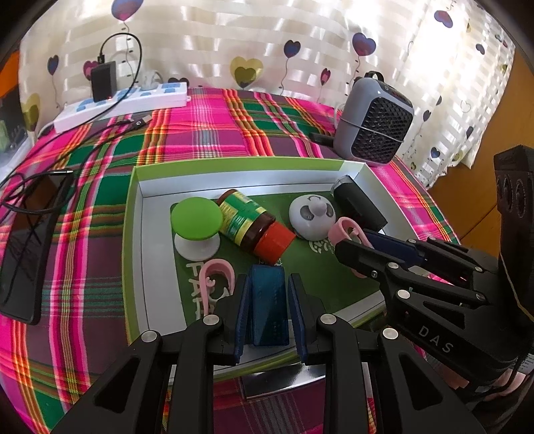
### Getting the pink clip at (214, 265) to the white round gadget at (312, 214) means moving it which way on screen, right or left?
right

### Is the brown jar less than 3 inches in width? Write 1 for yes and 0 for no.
1

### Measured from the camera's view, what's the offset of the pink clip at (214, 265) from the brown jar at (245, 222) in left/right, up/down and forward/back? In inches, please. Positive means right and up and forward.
(-0.7, -1.1, -0.3)

